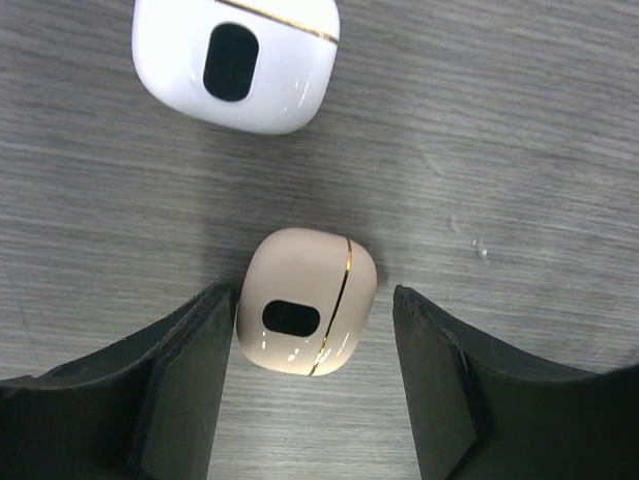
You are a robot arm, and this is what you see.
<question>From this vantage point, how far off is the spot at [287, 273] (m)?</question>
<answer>0.128 metres</answer>
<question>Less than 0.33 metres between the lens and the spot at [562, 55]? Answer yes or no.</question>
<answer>yes</answer>
